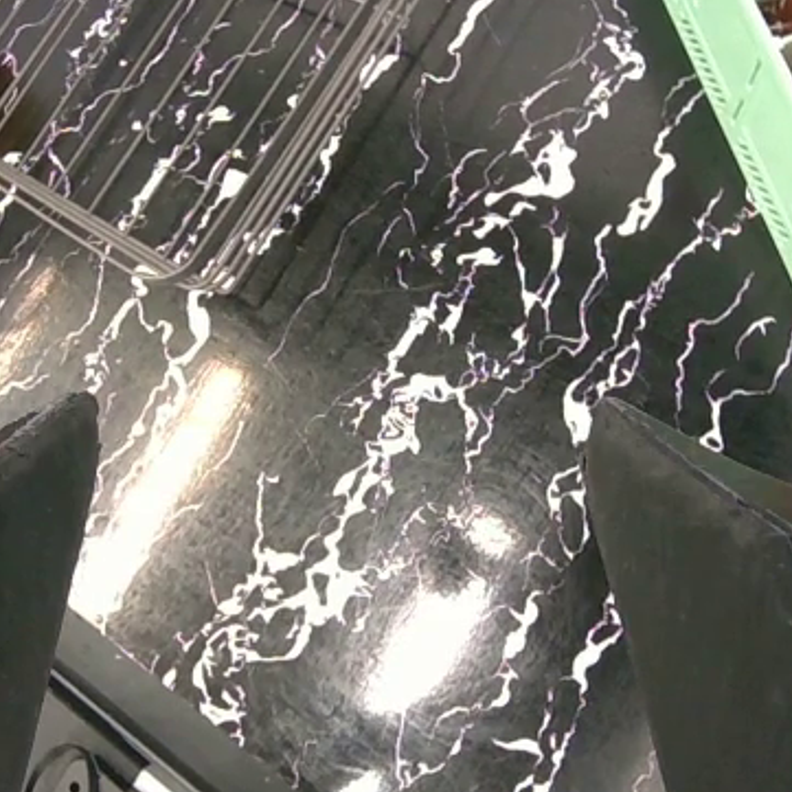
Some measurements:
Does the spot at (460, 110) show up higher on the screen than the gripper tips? Yes.
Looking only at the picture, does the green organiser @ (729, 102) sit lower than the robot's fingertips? No.
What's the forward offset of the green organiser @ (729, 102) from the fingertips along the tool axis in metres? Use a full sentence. Ignoring sideways offset, the green organiser @ (729, 102) is ahead of the fingertips along the approach axis by 0.287 m.
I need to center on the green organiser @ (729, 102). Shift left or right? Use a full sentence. To reach the green organiser @ (729, 102), the hand has to go right.
